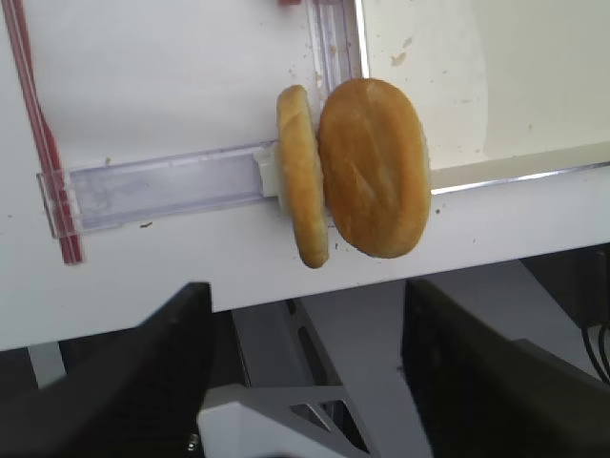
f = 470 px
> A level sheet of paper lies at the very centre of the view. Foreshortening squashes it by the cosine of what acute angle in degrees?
16
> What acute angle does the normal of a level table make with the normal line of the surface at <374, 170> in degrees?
72
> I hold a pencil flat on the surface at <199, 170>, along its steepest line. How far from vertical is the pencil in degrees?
90
